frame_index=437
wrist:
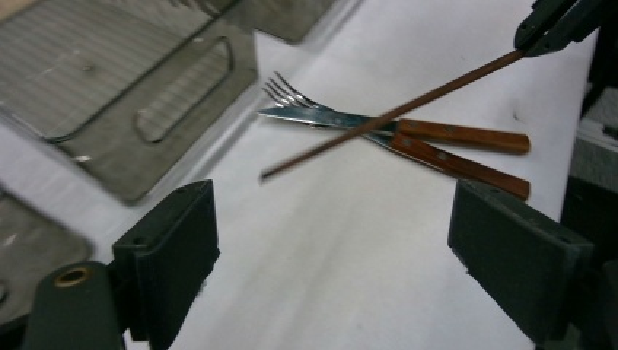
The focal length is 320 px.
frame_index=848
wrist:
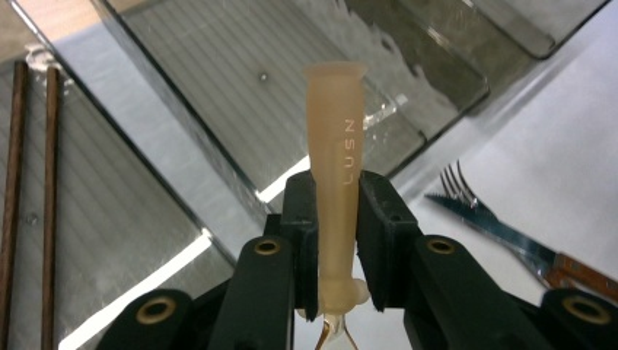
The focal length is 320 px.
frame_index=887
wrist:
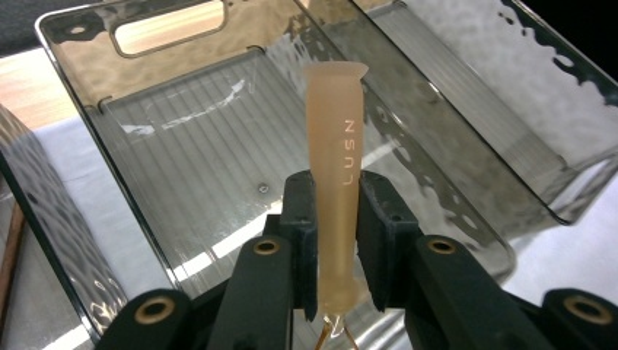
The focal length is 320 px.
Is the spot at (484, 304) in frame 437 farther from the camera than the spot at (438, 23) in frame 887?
no

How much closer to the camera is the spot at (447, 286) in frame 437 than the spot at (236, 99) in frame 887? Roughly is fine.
8 cm

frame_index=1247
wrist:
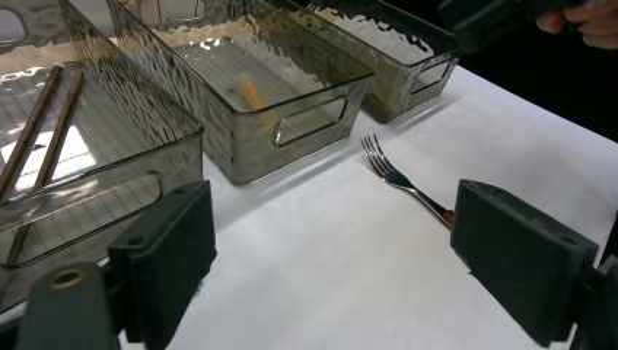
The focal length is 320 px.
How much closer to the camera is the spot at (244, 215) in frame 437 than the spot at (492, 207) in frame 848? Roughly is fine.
4 cm

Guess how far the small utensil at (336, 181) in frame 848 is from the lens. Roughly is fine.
9 cm

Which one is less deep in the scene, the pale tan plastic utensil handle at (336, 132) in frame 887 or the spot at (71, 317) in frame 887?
the pale tan plastic utensil handle at (336, 132) in frame 887

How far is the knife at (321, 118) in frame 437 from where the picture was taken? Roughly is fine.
24 cm

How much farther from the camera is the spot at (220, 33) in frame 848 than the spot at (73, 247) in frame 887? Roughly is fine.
11 cm

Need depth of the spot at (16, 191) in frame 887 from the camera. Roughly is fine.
14 cm

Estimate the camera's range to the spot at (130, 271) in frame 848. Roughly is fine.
20 cm

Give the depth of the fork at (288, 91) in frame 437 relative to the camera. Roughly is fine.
27 cm

